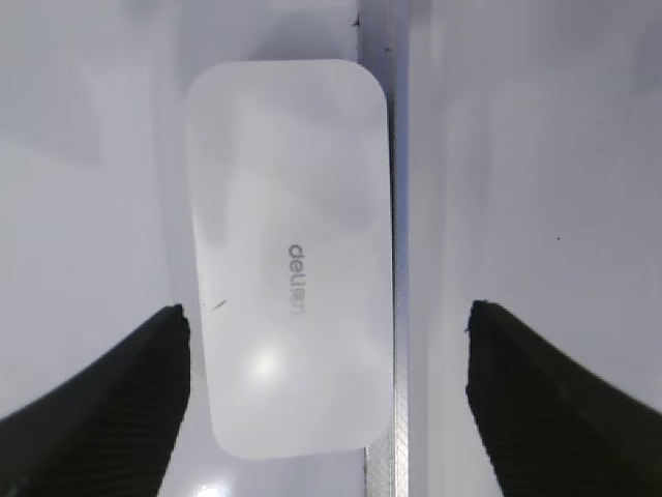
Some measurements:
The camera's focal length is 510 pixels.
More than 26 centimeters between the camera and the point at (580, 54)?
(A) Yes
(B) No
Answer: B
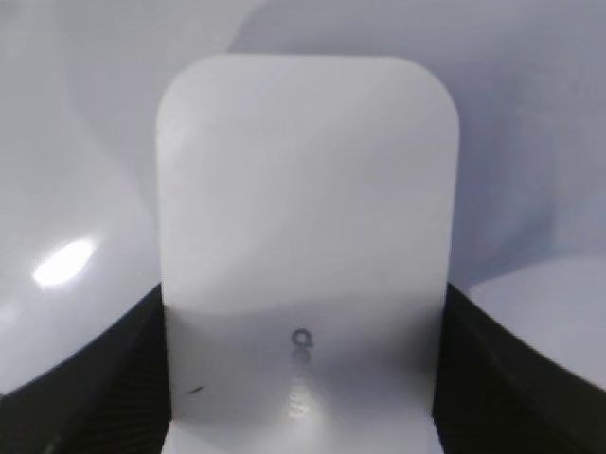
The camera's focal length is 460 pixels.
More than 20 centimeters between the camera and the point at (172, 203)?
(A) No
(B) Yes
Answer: A
